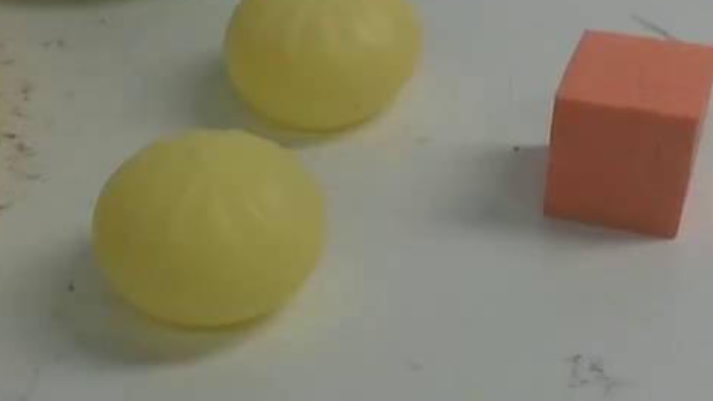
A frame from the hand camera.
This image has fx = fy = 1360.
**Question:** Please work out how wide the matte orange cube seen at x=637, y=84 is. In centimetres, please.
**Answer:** 3.4 centimetres

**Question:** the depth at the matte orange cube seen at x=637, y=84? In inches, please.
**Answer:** 12.9 inches

